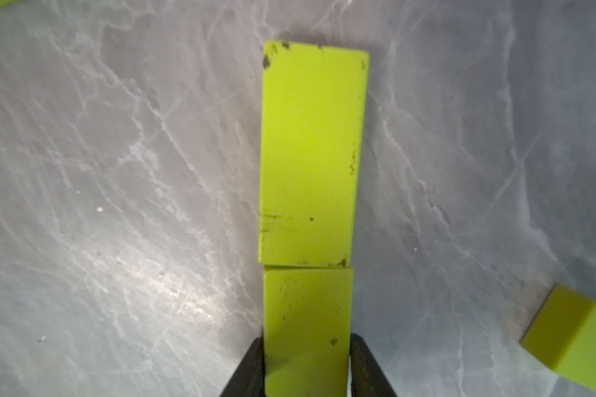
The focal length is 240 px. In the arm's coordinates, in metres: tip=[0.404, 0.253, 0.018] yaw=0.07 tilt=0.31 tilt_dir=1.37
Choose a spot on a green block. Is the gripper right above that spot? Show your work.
Green block: pixel (583, 339)
Spot straight below the gripper: (310, 350)
Error right in the image ≈ 0.104 m
Error up in the image ≈ 0.006 m
Image right, in the arm's axes = (cos(yaw), sin(yaw)) = (cos(0.07), sin(0.07)) = (0.998, 0.070)
Image up, in the arm's axes = (-sin(yaw), cos(yaw)) = (-0.070, 0.998)
Move = error right × image right + error up × image up = 0.104 × (0.998, 0.070) + 0.006 × (-0.070, 0.998) = (0.103, 0.013) m
New position = tip + move = (0.404, 0.253) + (0.103, 0.013) = (0.507, 0.266) m
Length of the move = √(0.103² + 0.013²) = 0.104 m
Lined up (within 0.02 m)? 0.104 ≥ 0.02, so no
